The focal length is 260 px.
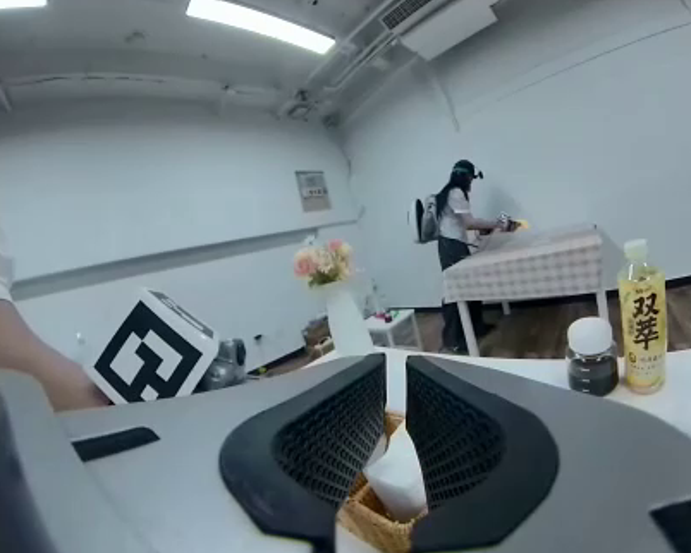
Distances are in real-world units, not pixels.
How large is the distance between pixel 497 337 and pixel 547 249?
1.05 meters

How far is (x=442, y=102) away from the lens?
2.25m

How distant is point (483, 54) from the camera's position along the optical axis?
68.84 inches

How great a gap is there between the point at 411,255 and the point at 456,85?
207.1 cm

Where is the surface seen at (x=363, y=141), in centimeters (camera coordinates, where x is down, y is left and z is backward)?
(-184.9, -20.7, -326.1)

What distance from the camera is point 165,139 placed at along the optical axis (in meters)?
2.21

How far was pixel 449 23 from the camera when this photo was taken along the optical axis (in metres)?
1.47

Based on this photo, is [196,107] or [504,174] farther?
[196,107]

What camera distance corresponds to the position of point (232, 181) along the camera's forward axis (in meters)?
2.65

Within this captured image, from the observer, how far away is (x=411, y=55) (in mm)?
2251

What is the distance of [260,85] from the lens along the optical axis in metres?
2.38

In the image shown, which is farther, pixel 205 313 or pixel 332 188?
pixel 332 188

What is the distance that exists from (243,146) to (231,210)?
0.77 m

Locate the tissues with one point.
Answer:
(394,473)

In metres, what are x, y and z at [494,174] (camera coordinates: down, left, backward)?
(-0.972, -1.443, -2.126)

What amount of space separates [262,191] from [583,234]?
10.059 ft

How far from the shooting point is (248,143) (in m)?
2.74

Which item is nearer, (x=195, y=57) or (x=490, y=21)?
(x=490, y=21)
